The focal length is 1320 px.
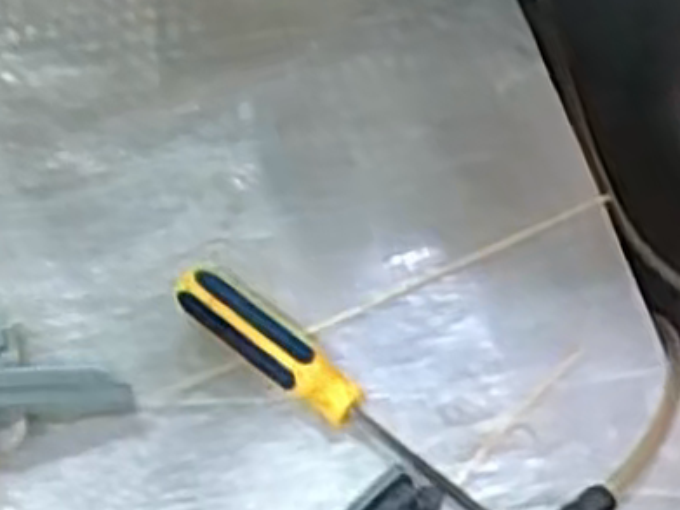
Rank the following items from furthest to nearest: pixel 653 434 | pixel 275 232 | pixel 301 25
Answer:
1. pixel 301 25
2. pixel 275 232
3. pixel 653 434

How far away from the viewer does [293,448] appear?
67.4cm

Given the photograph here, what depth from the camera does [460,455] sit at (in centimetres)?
66.9

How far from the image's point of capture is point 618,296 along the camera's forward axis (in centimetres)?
72.3

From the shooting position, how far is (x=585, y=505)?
24.52 inches

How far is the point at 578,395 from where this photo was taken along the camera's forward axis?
681 mm

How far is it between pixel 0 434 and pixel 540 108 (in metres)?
0.357

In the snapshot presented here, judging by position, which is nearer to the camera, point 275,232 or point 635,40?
point 275,232

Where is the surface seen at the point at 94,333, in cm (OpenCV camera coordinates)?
(-13.1, 4.2, 70.9)

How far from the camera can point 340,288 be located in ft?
2.349

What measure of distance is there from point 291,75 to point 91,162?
0.130 m

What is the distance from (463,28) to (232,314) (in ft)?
0.852

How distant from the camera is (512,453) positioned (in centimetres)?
66.7

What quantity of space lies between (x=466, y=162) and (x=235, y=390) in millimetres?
194

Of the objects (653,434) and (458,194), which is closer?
(653,434)

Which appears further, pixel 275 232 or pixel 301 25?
pixel 301 25

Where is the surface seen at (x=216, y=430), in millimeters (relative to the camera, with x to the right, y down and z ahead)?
(-63, 89, 680)

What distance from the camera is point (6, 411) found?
0.678 meters

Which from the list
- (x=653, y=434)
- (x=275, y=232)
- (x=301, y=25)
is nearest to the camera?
(x=653, y=434)

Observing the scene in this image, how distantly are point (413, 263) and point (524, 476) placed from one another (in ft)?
0.435

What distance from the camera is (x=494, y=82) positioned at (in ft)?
2.610

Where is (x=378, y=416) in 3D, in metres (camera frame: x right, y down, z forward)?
(0.019, 0.082, 0.679)

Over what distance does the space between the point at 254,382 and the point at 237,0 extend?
26.5 centimetres
